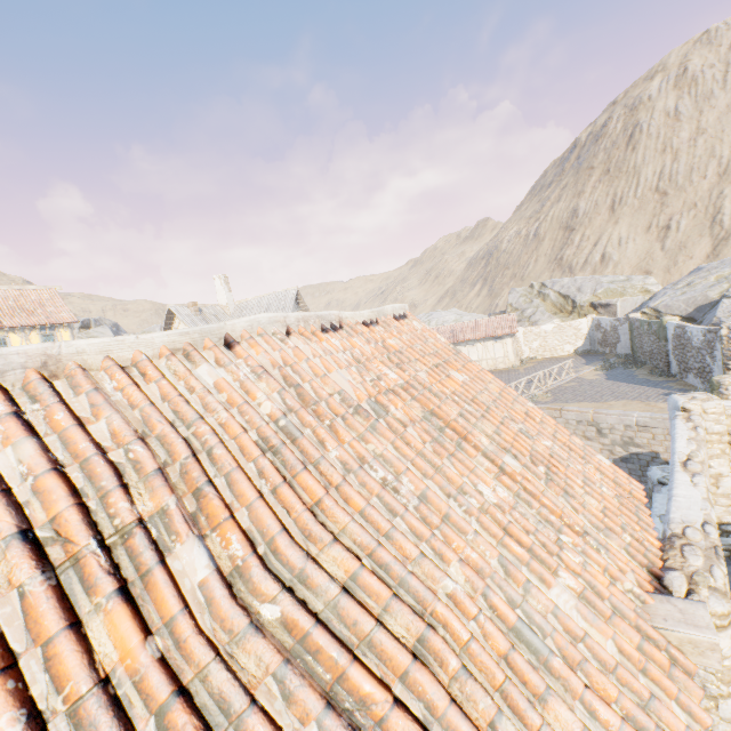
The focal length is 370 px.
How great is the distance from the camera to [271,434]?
2.44 meters

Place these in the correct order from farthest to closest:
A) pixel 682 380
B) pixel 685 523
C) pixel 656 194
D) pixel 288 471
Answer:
pixel 656 194, pixel 682 380, pixel 685 523, pixel 288 471

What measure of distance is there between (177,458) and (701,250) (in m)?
59.2

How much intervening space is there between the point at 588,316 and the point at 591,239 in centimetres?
3403

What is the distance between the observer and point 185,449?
6.67 feet

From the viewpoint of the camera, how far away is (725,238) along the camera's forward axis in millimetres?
41500

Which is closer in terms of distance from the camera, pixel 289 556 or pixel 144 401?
pixel 289 556

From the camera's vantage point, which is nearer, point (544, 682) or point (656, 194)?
point (544, 682)

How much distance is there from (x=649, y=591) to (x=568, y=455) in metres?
1.73

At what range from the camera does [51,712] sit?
114 cm

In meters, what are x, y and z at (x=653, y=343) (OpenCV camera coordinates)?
(17.74, -1.37, 22.48)

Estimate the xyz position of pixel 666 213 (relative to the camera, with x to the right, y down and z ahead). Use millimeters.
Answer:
(41789, -21172, 50750)

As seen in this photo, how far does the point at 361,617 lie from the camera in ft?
5.79

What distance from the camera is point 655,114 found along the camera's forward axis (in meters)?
63.3

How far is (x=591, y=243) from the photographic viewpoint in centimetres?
5691

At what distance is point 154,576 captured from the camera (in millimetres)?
1505

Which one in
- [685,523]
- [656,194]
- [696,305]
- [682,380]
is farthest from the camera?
[656,194]

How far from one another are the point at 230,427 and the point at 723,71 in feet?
312

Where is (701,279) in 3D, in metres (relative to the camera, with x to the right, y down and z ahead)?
(22.96, -5.89, 24.95)

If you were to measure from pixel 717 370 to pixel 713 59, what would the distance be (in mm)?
82633

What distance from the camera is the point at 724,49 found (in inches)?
2440

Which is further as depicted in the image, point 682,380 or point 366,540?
point 682,380

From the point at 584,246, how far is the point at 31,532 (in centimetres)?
6933
